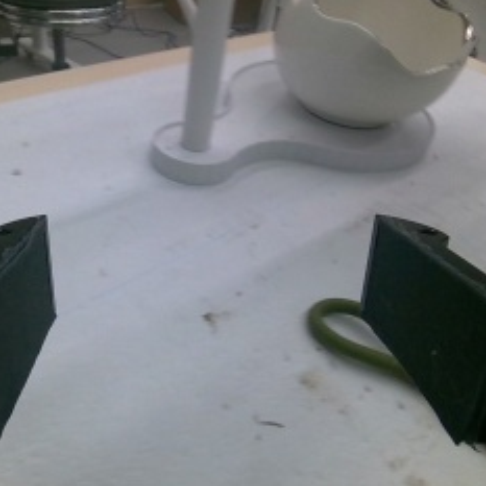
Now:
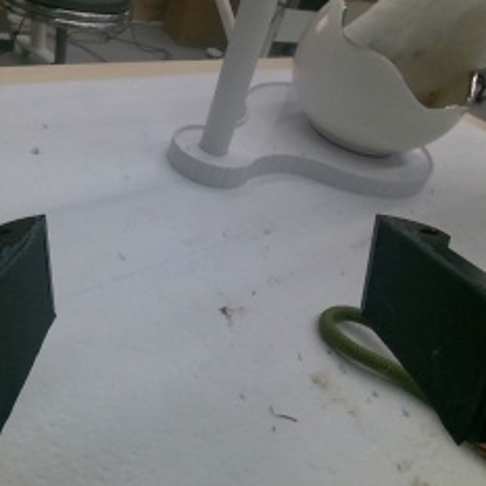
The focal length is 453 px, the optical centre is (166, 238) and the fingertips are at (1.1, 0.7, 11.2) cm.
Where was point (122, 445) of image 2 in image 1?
[103, 469]
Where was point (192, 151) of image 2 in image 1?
[173, 150]
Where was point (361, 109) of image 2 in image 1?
[346, 82]
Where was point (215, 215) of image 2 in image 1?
[200, 215]
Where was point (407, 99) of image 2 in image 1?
[395, 65]
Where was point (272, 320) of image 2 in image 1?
[258, 321]
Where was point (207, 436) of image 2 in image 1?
[189, 453]
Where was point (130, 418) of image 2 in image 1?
[111, 440]
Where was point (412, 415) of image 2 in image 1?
[408, 408]
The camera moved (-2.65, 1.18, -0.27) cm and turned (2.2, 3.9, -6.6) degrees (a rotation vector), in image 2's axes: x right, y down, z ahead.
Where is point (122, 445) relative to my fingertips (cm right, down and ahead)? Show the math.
In image 1: (103, 469)
Lens distortion: small
Corrected for the turn = (103, 469) rotated by (-2.2, -3.9, 6.6) degrees = (41, 484)
Shift in x = 41 - 122 = -81 px
Pixels from centre = 41 - 166 = -125 px
Depth = (focal length * move right - pixels from centre * move ahead) / shift = (453 * (-2.65) - (-125) * (-0.27)) / (-81) = (-1200.45 - 33.75) / (-81) = -1234.2 / (-81) = 15.2 cm
Right of the camera = (x - centre x) * depth / focal length = (122 - 166) * 15.2 / 453 = -1.5 cm
Down from the camera = (y - centre y) * depth / focal length = (445 - 238) * 15.2 / 453 = 6.9 cm
From the fingertips = (right, down, depth) - fingertips = (-1.5, 6.9, 15.2) - (1.1, 0.7, 11.2) = (-2.6, 6.2, 4.0) cm
Would the fingertips close on that exact spot? no
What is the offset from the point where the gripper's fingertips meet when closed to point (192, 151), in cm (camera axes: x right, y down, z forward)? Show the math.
In image 1: (173, 150)
Lens distortion: small
Corrected for the turn = (173, 150) rotated by (-2.2, -3.9, 6.6) degrees = (151, 167)
Shift in x = 151 - 192 = -41 px
Pixels from centre = 151 - 166 = -15 px
Depth = (focal length * move right - pixels from centre * move ahead) / shift = (453 * (-2.65) - (-15) * (-0.27)) / (-41) = (-1200.45 - 4.05) / (-41) = -1204.5 / (-41) = 29.4 cm
Right of the camera = (x - centre x) * depth / focal length = (192 - 166) * 29.4 / 453 = 1.7 cm
Down from the camera = (y - centre y) * depth / focal length = (151 - 238) * 29.4 / 453 = -5.6 cm
From the fingertips = (right, down, depth) - fingertips = (1.7, -5.6, 29.4) - (1.1, 0.7, 11.2) = (0.6, -6.3, 18.2) cm
Would the fingertips close on that exact spot? no
